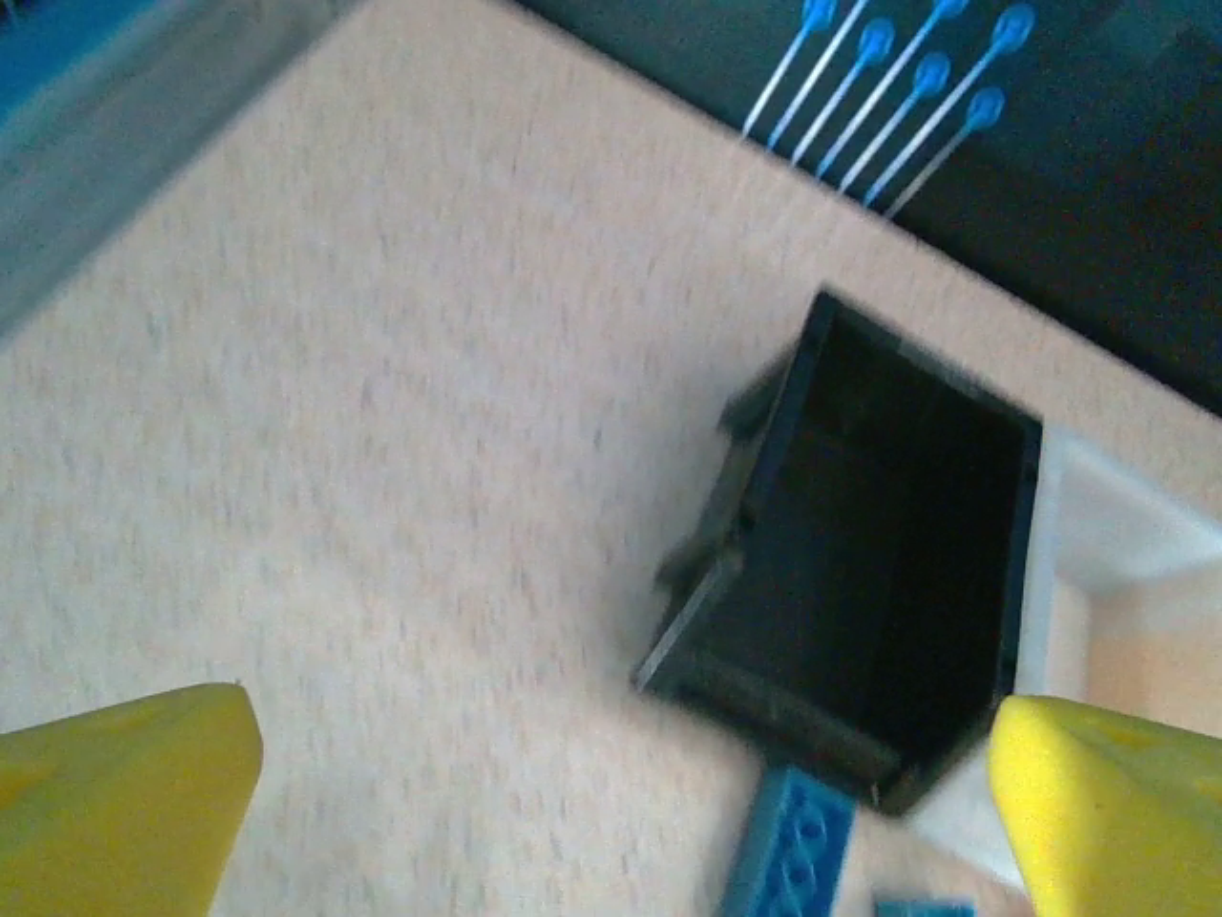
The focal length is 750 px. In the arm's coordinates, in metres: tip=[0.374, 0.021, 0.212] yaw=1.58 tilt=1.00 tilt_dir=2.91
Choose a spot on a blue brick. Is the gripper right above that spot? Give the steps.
Blue brick: at (793, 851)
Where the gripper would land: (421, 803)
Gap right in the picture ≈ 0.135 m
Gap up in the picture ≈ -0.013 m
Picture right, in the arm's axes = (cos(yaw), sin(yaw)) = (cos(1.58), sin(1.58)) = (-0.009, 1.000)
Picture up, in the arm's axes = (-sin(yaw), cos(yaw)) = (-1.000, -0.009)
Move = gap right · picture right + gap up · picture up = 0.135 · (-0.009, 1.000) + (-0.013) · (-1.000, -0.009) = (0.012, 0.135) m
Goal = tip + move = (0.374, 0.021) + (0.012, 0.135) = (0.386, 0.156) m
Length of the move = √(0.012² + 0.135²) = 0.136 m
Lined up (within 0.02 m)? 0.136 ≥ 0.02, so no
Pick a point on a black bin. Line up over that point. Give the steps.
Black bin: at (879, 554)
Where the gripper would land: (421, 803)
Gap right in the picture ≈ 0.205 m
Gap up in the picture ≈ 0.117 m
Picture right, in the arm's axes = (cos(yaw), sin(yaw)) = (cos(1.58), sin(1.58)) = (-0.009, 1.000)
Picture up, in the arm's axes = (-sin(yaw), cos(yaw)) = (-1.000, -0.009)
Move = gap right · picture right + gap up · picture up = 0.205 · (-0.009, 1.000) + 0.117 · (-1.000, -0.009) = (-0.119, 0.204) m
Goal = tip + move = (0.374, 0.021) + (-0.119, 0.204) = (0.255, 0.225) m
Length of the move = √((-0.119)² + 0.204²) = 0.236 m
Lined up before the move (within 0.02 m)? 0.236 ≥ 0.02, so no
